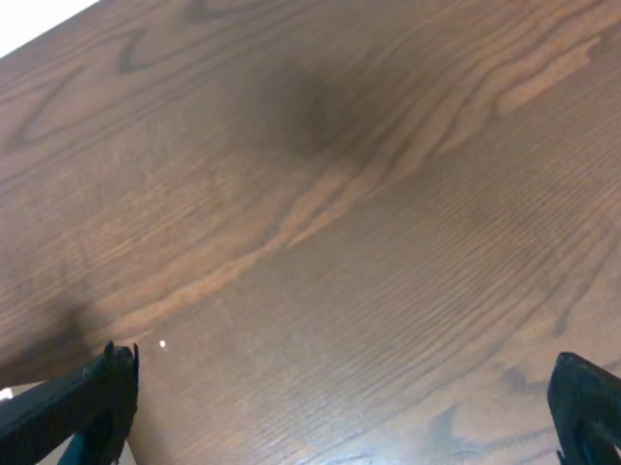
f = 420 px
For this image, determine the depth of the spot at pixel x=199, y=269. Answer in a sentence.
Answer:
The spot at pixel x=199, y=269 has a depth from the camera of 38.2 cm.
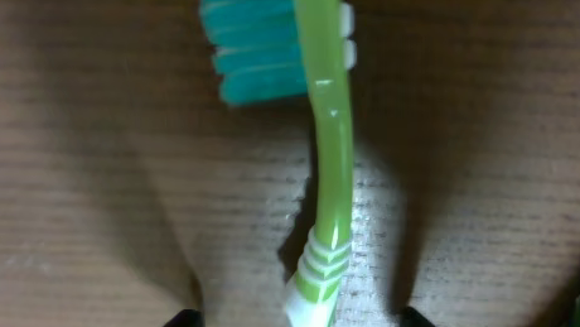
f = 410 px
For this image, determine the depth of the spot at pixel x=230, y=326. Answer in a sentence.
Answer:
The spot at pixel x=230, y=326 has a depth from the camera of 9.9 cm.
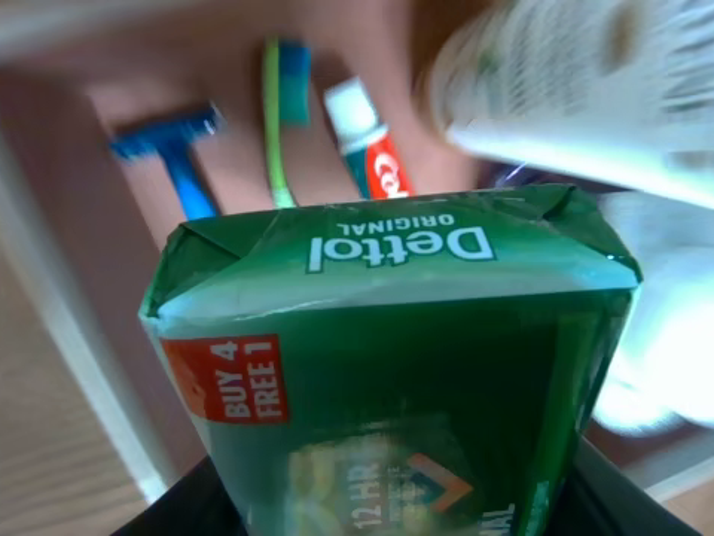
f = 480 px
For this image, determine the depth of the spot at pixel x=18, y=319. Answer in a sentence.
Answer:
The spot at pixel x=18, y=319 has a depth from the camera of 20.5 cm.
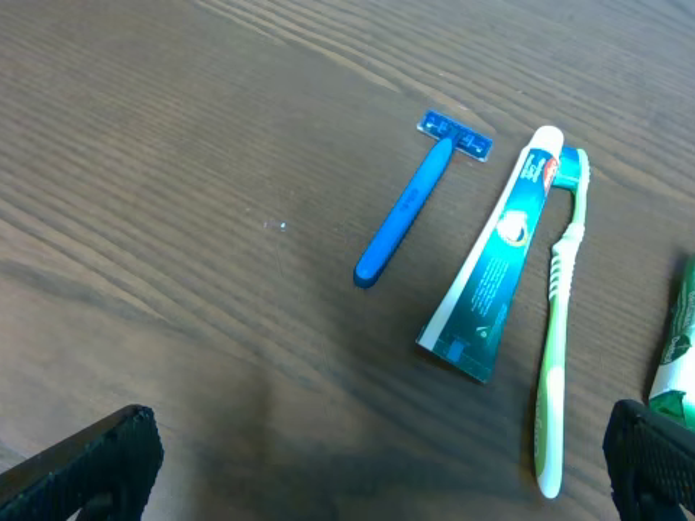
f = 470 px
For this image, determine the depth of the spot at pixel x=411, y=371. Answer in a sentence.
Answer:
The spot at pixel x=411, y=371 has a depth from the camera of 19.4 cm.
